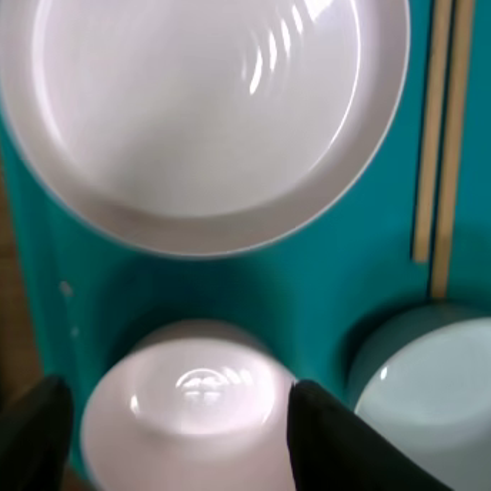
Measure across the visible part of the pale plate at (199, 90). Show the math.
Actual size ≈ 18.0 cm
Edge pixels: (6, 117), (391, 117)
Size in pixels = 391 - 6 = 385 px
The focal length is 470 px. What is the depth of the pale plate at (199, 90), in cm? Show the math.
Distance = focal length · actual size / size in pixels = 470 · 18.0 / 385 = 22.0 cm
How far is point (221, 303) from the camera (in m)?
0.263
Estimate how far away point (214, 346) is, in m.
0.246
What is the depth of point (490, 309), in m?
0.252
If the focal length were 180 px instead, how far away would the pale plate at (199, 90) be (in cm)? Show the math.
Distance = focal length · actual size / size in pixels = 180 · 18.0 / 385 = 8.4 cm
